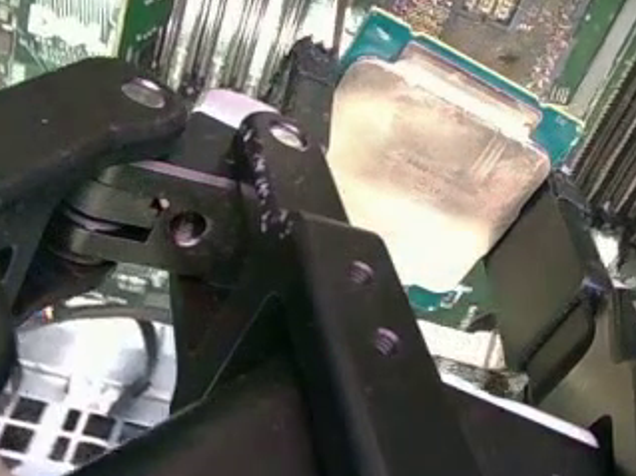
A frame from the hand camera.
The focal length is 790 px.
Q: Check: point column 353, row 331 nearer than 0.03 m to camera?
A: No.
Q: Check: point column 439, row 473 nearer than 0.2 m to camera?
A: Yes.
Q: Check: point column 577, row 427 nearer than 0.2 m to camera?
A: Yes.
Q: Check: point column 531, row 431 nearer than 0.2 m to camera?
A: Yes.
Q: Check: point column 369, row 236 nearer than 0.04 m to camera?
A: No.
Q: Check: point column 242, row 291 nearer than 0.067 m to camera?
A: No.
